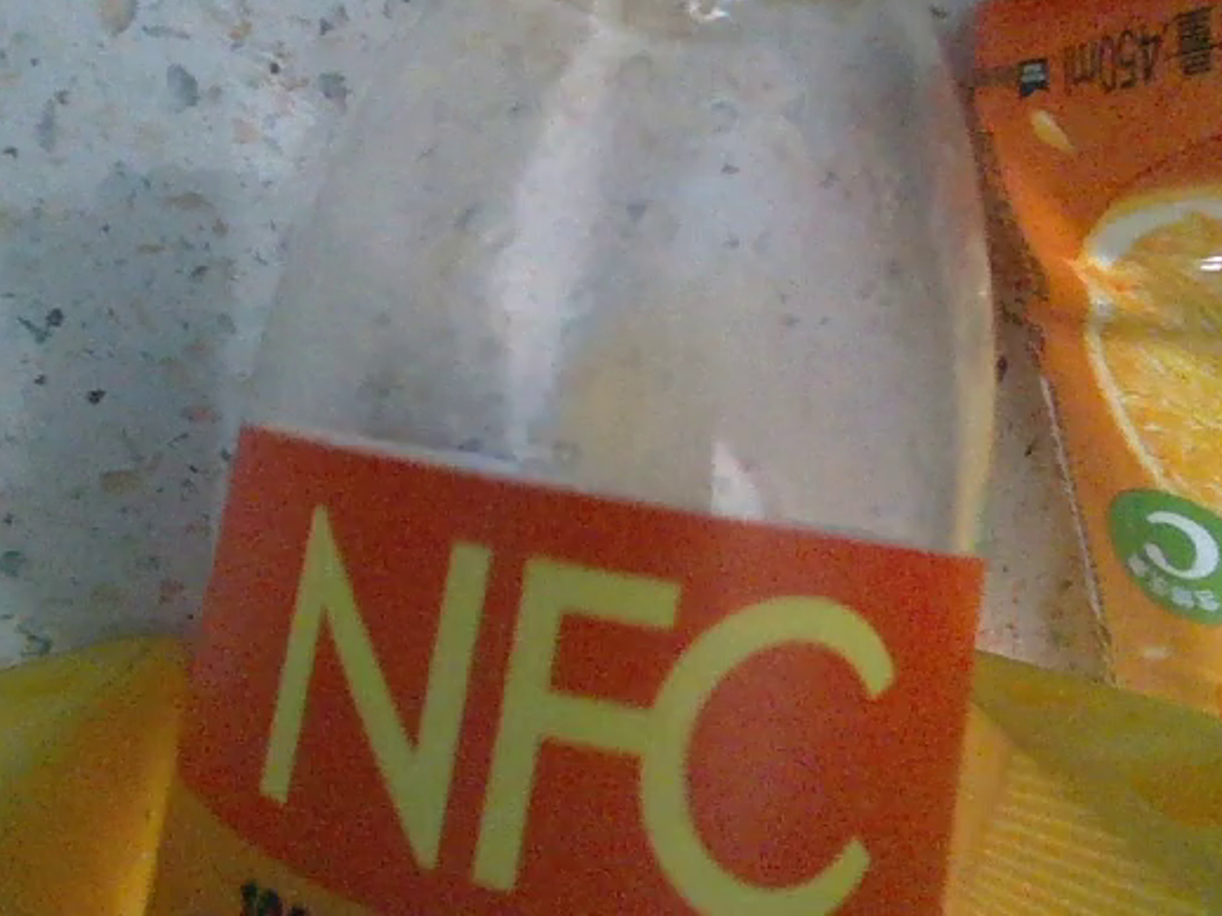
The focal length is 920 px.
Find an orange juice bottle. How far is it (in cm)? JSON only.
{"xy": [594, 603], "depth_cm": 5.7}
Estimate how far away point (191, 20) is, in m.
0.09
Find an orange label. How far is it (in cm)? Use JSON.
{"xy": [483, 693], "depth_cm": 5.7}
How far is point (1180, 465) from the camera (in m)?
0.09
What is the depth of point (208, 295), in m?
0.09
